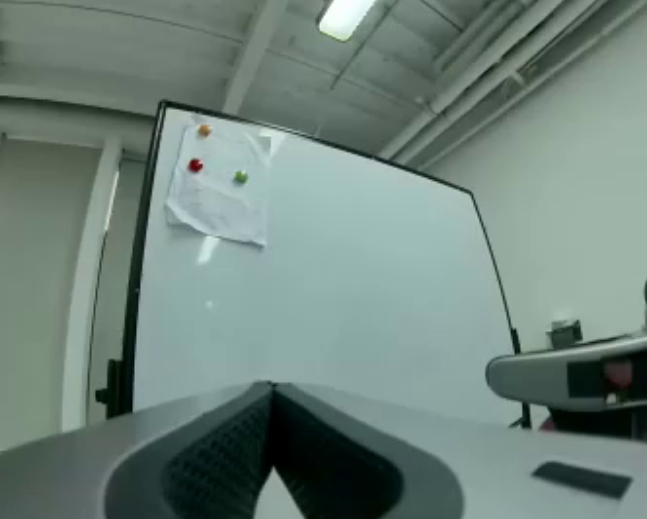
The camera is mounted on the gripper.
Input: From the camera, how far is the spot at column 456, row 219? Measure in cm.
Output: 106.0 cm
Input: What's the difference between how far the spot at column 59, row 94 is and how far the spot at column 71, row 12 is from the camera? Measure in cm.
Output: 27.9 cm
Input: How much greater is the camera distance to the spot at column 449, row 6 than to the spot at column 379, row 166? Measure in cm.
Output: 50.5 cm
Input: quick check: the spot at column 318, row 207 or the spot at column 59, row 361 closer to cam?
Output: the spot at column 318, row 207
